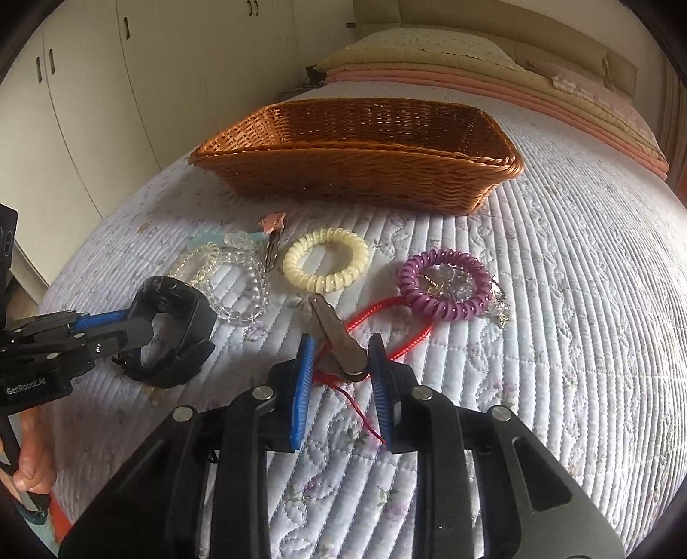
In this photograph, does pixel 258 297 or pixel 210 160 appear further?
pixel 210 160

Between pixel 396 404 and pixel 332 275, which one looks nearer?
pixel 396 404

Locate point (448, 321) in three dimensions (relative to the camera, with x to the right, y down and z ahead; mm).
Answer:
(59, 23, 138)

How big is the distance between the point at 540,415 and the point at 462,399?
0.048m

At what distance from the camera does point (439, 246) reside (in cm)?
17.6

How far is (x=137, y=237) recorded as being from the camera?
23.0 cm

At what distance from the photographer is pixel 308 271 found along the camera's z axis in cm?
17.0

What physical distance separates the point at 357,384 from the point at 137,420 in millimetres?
136

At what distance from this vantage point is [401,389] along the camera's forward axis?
80 mm

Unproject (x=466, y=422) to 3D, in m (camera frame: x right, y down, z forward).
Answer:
(0.039, 0.044, 0.067)

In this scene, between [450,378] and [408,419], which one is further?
[450,378]

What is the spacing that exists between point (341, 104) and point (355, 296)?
258mm

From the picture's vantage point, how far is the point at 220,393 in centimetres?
12.1

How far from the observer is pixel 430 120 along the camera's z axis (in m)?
0.258

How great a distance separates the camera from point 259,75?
3.966 feet

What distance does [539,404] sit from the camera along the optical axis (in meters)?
0.097

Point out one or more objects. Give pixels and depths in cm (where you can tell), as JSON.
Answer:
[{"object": "red cord", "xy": [387, 309]}, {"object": "white quilted bedspread", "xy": [557, 301], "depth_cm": 13.6}, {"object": "purple spiral hair tie", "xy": [444, 285]}, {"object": "metal hair clip", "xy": [339, 339], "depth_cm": 12.5}, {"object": "cream spiral hair tie", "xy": [326, 266]}]

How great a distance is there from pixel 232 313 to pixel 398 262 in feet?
0.363
